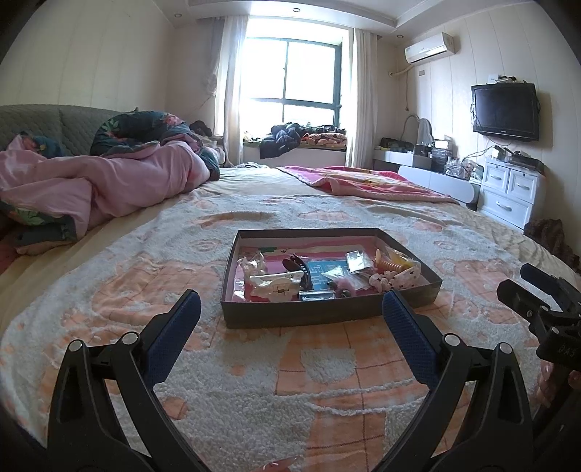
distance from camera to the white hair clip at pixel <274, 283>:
280 mm
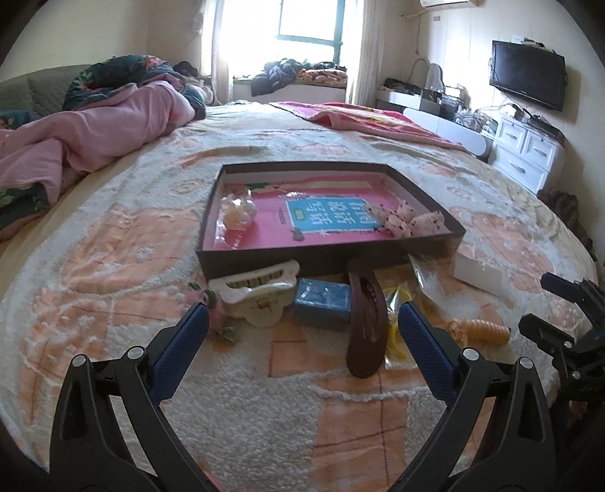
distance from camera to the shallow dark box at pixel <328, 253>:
206 mm
